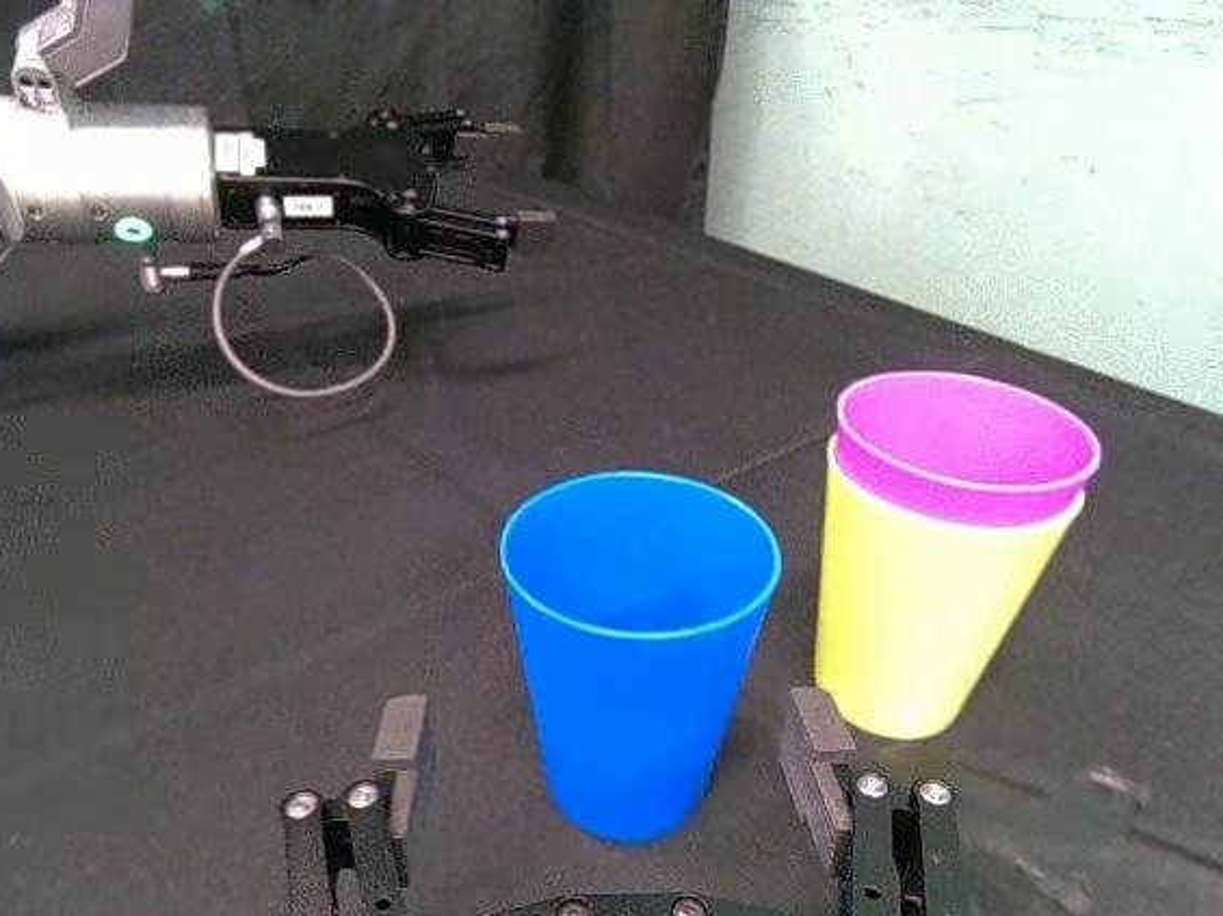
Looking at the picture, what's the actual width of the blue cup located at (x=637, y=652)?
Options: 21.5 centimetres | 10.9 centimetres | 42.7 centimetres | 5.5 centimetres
5.5 centimetres
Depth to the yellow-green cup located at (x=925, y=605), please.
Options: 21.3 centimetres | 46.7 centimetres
21.3 centimetres
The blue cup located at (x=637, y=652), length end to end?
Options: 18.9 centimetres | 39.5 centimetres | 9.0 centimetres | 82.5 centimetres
9.0 centimetres
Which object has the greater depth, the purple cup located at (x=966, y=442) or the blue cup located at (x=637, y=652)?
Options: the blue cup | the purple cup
the purple cup
